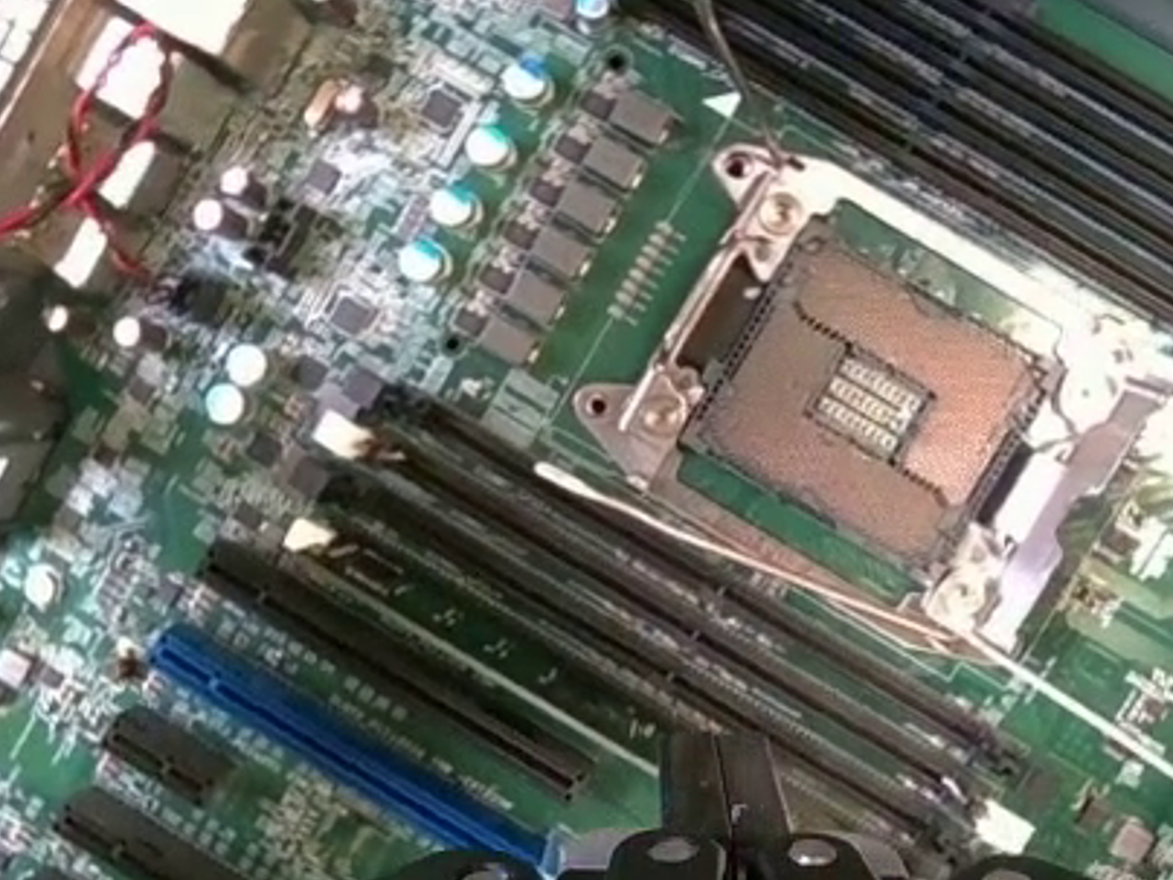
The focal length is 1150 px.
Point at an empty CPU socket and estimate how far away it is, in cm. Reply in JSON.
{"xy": [866, 381], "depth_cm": 23.2}
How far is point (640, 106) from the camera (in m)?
0.227
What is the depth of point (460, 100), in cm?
23.6
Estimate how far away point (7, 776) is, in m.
0.245
